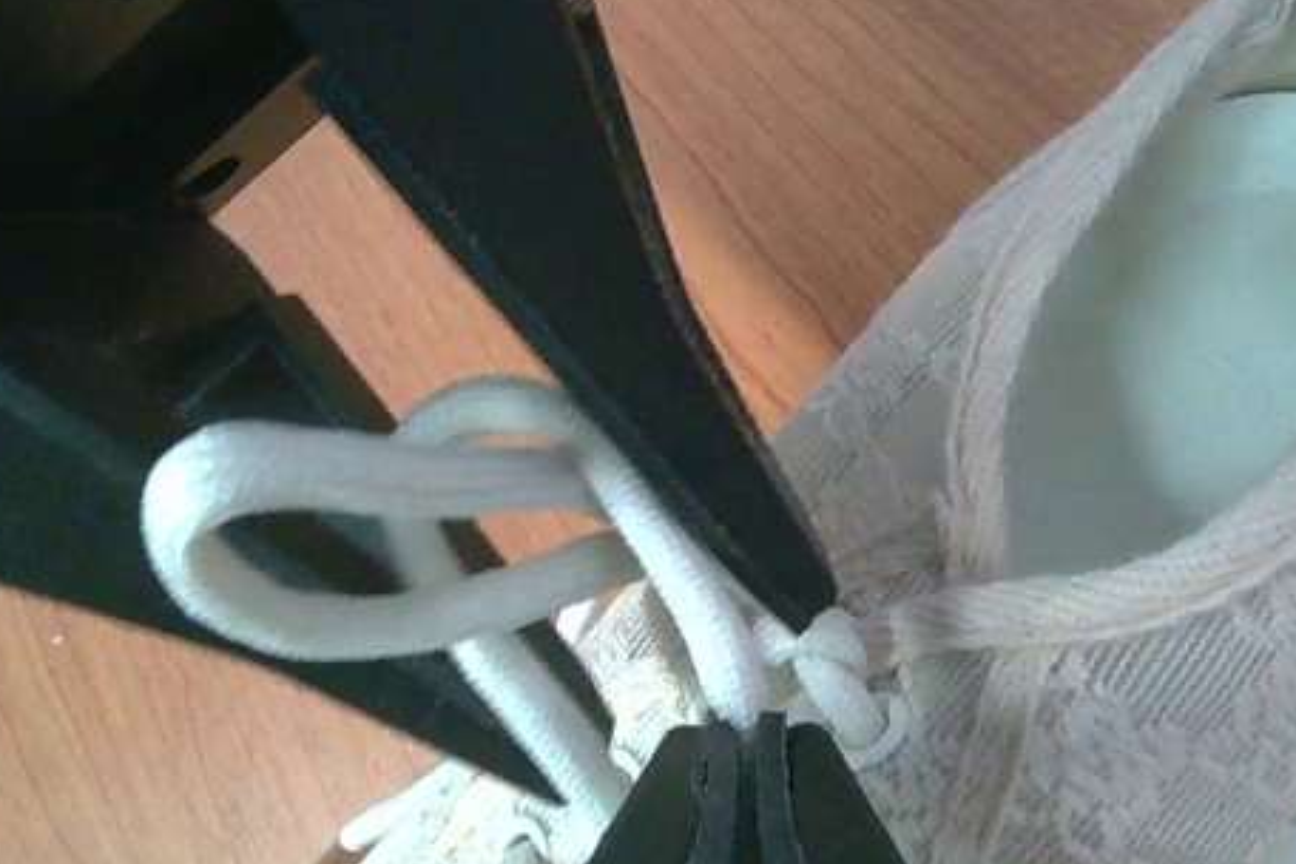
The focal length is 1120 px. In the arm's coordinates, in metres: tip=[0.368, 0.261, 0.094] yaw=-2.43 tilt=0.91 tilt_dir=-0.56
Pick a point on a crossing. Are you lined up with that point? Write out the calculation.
Crossing: at (817, 660)
Going straight down, the gripper lands at: (743, 782)
Offset right in the image ≈ 0.004 m
Offset up in the image ≈ 0.011 m
Image right, in the arm's axes = (cos(yaw), sin(yaw)) = (cos(-2.43), sin(-2.43)) = (-0.757, -0.653)
Image up, in the arm's axes = (-sin(yaw), cos(yaw)) = (0.653, -0.757)
Move = offset right * image right + offset up * image up = 0.004 * (-0.757, -0.653) + 0.011 * (0.653, -0.757) = (0.004, -0.011) m
Goal = tip + move = (0.368, 0.261) + (0.004, -0.011) = (0.372, 0.250) m
Distance to move = sqrt(0.004^2 + (-0.011)^2) = 0.012 m
Lined up (within 0.02 m)? 0.012 < 0.02, so yes
